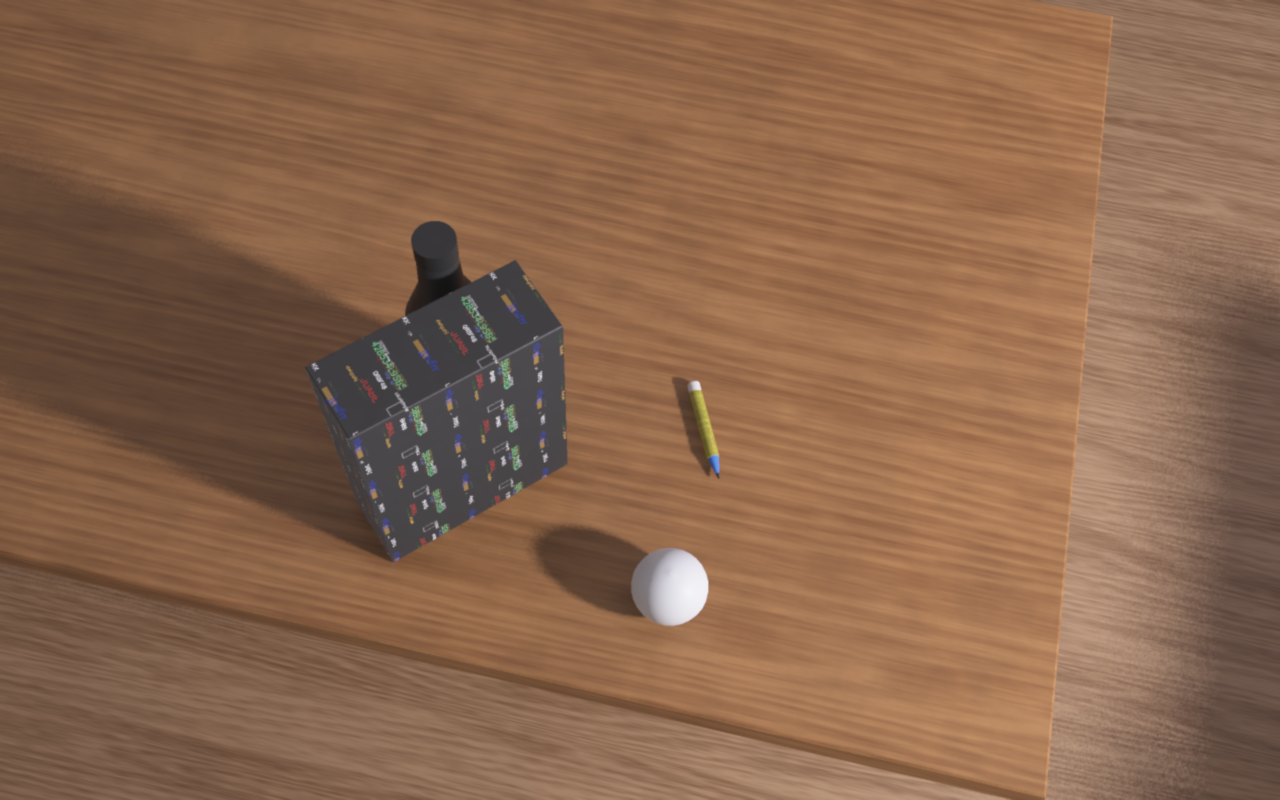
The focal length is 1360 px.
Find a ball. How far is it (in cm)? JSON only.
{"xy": [669, 586], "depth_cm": 97.7}
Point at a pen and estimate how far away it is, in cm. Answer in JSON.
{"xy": [704, 425], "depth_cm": 108.8}
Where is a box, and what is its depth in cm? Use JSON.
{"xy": [448, 408], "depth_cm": 88.8}
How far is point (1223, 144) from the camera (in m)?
2.073
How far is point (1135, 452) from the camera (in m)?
1.826
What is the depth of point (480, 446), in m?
0.961
